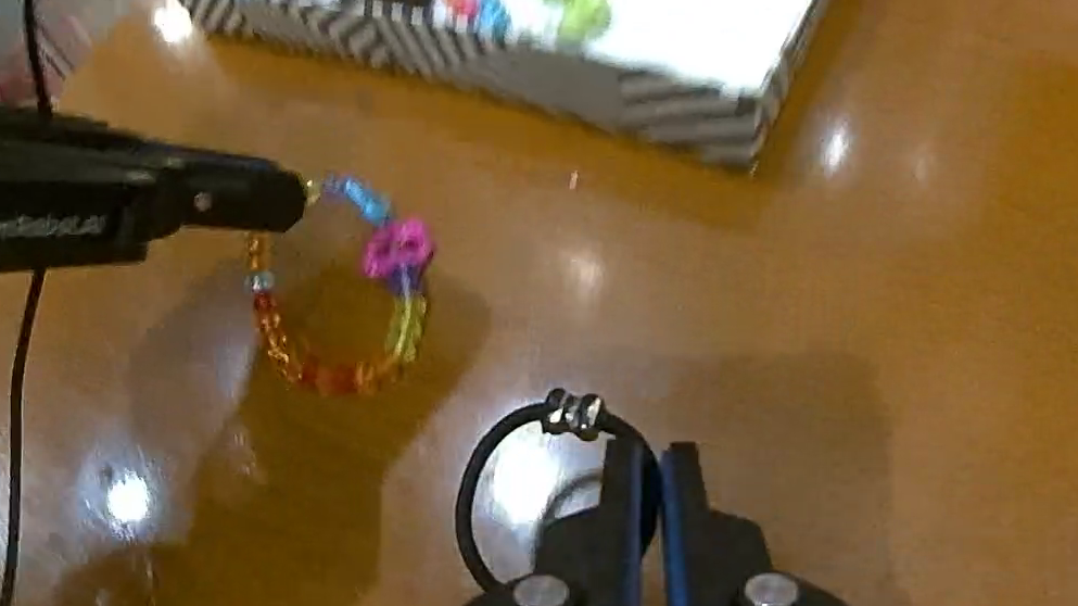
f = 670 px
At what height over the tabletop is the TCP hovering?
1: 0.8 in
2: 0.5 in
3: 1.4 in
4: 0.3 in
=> 3
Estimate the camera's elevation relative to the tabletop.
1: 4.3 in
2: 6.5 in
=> 2
